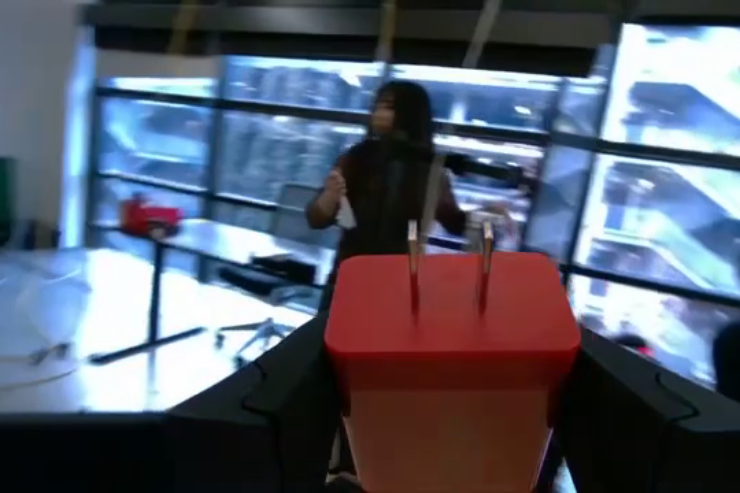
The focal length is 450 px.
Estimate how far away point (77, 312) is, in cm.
298.5
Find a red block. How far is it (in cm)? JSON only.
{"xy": [451, 363], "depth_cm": 8.0}
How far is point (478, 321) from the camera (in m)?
0.084
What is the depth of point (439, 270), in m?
0.095
